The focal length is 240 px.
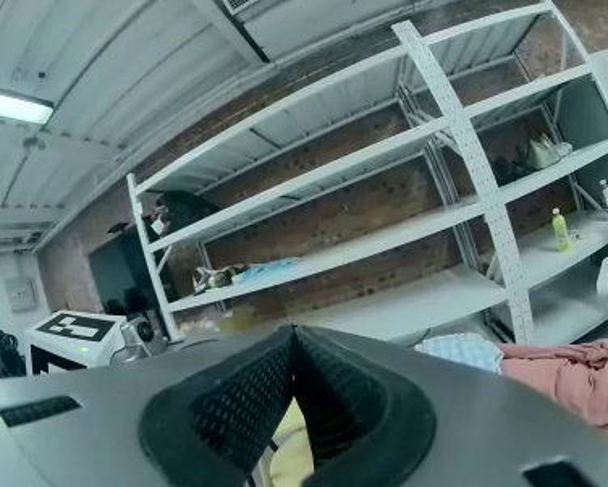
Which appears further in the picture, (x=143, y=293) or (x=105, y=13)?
(x=143, y=293)

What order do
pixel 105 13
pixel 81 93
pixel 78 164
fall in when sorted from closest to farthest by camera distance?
pixel 105 13
pixel 81 93
pixel 78 164

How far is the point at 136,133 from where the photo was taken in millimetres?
2330

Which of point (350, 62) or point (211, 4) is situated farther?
point (350, 62)

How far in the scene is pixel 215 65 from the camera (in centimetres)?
183.5

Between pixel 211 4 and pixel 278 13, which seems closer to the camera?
pixel 211 4

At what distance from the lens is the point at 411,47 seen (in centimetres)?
94.2

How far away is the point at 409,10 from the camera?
1.336m

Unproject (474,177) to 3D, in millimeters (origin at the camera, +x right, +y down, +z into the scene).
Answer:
(785, -284, 965)

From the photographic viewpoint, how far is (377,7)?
1.328 metres

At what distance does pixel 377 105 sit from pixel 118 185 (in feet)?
9.813

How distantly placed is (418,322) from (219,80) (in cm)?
256.2

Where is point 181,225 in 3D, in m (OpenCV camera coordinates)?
(-0.806, -0.104, 1.509)

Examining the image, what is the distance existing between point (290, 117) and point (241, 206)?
2.029ft

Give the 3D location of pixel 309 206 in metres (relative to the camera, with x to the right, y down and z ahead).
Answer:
(0.045, -0.290, 1.892)

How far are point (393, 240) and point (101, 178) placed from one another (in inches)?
128.31

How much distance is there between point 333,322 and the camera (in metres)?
1.564

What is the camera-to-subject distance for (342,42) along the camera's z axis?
1634 mm

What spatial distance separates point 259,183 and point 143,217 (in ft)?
3.108

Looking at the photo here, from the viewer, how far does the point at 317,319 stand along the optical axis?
5.675 ft

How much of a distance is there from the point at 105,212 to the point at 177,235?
2.127 meters

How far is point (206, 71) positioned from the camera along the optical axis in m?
1.869

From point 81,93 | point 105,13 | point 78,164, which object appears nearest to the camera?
point 105,13
